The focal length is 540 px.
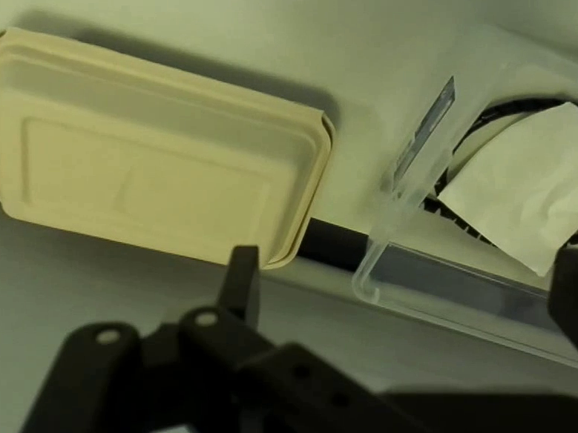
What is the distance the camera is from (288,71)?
39.9 cm

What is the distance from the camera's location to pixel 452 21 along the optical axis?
0.367 meters

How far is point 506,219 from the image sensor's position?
1.506ft

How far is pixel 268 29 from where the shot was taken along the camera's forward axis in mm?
378

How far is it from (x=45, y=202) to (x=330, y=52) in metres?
0.227

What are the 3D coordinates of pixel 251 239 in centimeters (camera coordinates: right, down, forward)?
(-2.7, 1.7, 40.5)

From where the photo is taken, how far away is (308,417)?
82 mm

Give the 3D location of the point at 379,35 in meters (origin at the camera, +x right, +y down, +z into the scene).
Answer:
(0.063, -0.126, 0.377)

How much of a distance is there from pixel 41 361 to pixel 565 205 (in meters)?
0.430

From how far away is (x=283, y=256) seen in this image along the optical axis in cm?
43.9

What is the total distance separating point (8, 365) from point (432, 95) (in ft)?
1.198

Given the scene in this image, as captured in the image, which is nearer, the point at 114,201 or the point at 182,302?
the point at 114,201

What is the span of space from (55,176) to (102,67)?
0.268ft

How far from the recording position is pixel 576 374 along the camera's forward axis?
0.580 meters

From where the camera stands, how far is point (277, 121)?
0.369 m

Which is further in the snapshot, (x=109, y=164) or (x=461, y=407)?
(x=109, y=164)

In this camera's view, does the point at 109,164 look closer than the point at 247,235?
Yes

